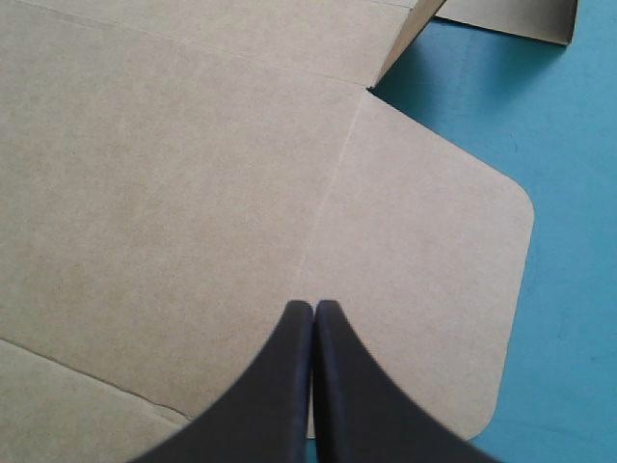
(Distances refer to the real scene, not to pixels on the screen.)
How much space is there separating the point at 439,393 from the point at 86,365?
0.157 m

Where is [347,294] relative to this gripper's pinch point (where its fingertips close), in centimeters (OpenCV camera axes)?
(1.8, 0.9, 10.7)

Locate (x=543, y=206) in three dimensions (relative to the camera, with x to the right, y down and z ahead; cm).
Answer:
(12.3, -0.1, 25.0)

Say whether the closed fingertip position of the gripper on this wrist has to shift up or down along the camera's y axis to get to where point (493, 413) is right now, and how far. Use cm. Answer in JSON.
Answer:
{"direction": "down", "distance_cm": 5.5}

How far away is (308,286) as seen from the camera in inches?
9.11

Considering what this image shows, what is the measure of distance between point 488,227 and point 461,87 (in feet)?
0.306

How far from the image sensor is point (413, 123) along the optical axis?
0.276 metres

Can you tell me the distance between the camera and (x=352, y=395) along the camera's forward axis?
7.7cm

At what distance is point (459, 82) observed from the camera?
29.0 cm

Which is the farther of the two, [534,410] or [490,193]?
[490,193]

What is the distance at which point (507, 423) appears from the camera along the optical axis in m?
0.203

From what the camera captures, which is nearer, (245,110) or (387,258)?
(387,258)

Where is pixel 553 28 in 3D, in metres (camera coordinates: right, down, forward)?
(0.158, -0.116, 0.309)

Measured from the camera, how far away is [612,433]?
0.658 ft

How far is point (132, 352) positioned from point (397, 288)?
0.415 feet

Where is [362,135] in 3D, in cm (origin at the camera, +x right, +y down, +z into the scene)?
(3.2, -4.2, 27.3)

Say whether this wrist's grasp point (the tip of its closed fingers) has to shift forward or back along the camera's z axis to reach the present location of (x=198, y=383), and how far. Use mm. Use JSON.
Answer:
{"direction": "forward", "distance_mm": 89}

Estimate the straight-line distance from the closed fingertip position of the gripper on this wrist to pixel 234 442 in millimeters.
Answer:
60

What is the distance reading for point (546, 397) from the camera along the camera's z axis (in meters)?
0.208

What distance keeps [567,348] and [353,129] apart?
15.3 cm

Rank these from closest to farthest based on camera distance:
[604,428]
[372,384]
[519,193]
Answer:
[372,384] < [604,428] < [519,193]

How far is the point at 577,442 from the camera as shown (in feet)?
0.654

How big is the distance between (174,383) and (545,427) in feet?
0.525

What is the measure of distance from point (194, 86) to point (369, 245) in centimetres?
14.6

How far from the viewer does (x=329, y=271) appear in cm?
23.5

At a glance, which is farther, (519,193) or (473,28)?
(473,28)

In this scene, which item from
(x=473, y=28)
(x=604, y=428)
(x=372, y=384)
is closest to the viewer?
(x=372, y=384)
